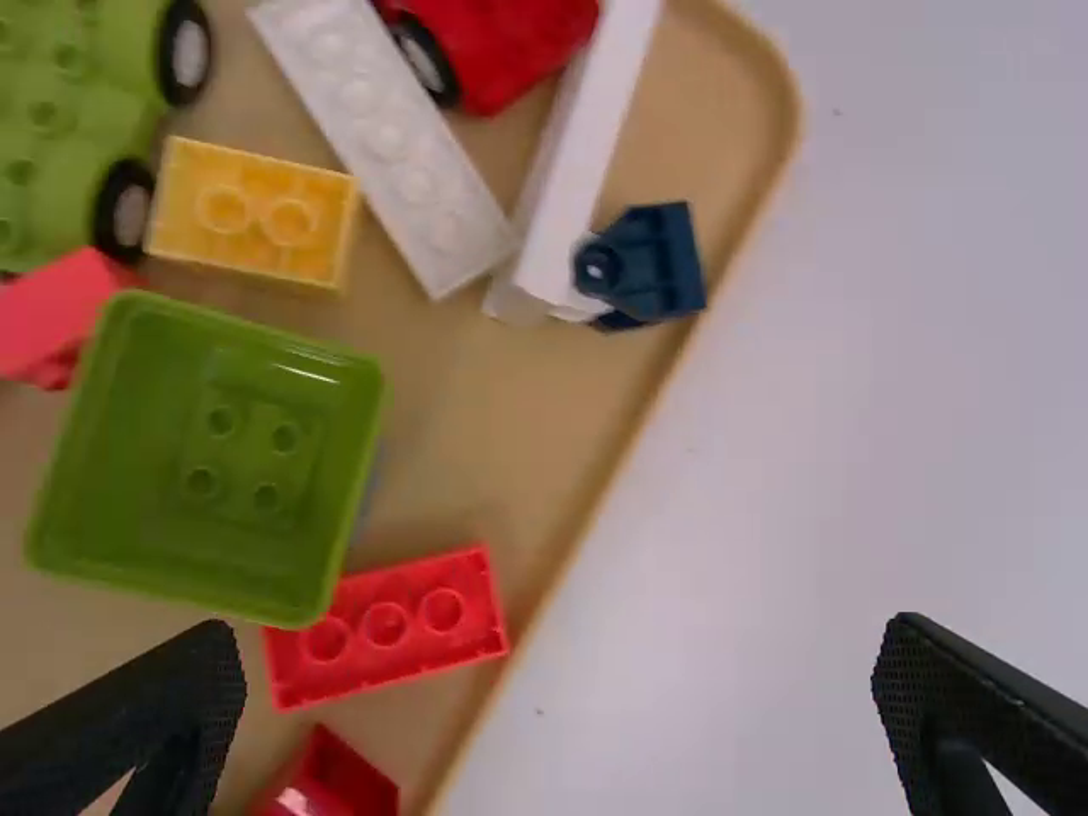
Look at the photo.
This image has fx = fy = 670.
**Question:** which is nearer, the green bin at (204,459) or the white plate at (388,140)
**Answer:** The green bin is closer.

**Question:** Quick question, how long is the red block at (388,626), in centimeters? No need to be exact.
**Answer:** My estimate is 6 cm.

**Question:** Can you estimate how wide the yellow block at (255,215) actually is, in centimeters? No need to be exact.
**Answer:** 3 cm

**Question:** How wide do my fingers need to spread to hold the red block at (388,626), in centimeters? No need to be exact.
**Answer:** Somewhere near 3 cm.

